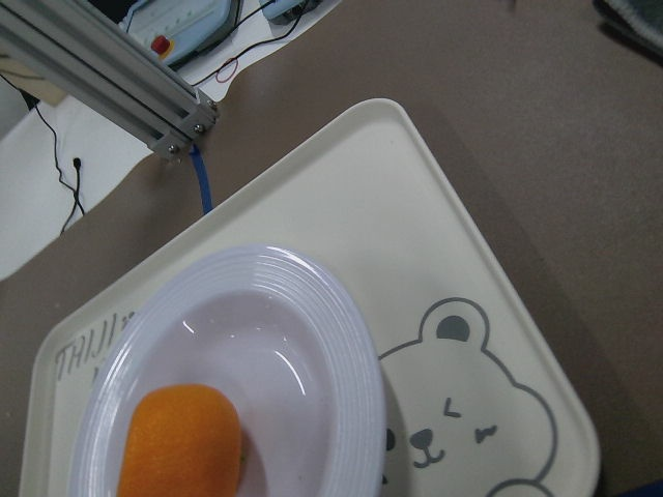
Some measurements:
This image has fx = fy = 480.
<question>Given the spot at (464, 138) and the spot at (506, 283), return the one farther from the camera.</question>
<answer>Probably the spot at (464, 138).</answer>
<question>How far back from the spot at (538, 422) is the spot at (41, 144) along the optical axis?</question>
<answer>Roughly 30 inches farther from the camera.</answer>
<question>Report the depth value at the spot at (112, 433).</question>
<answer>Looks like 13 inches.</answer>
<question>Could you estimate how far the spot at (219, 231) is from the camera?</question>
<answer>Close to 15 inches.</answer>
